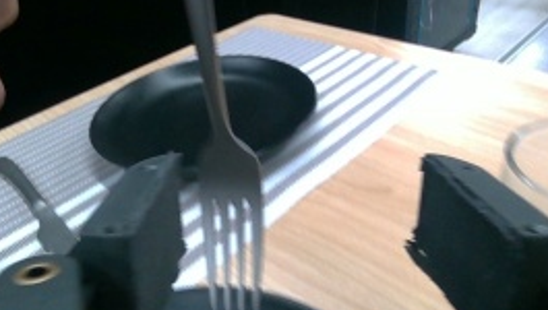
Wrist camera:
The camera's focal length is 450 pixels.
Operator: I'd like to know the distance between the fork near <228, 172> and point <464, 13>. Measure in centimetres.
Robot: Approximately 198 cm
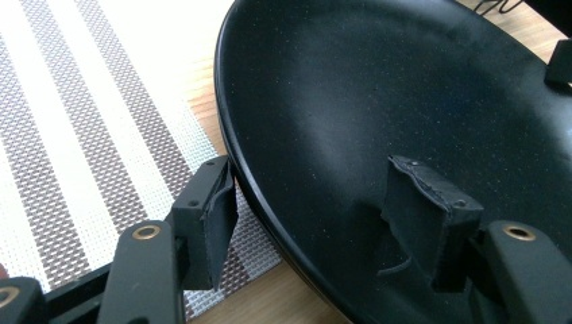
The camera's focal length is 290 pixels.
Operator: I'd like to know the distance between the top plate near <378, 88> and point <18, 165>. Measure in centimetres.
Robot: Approximately 16 cm
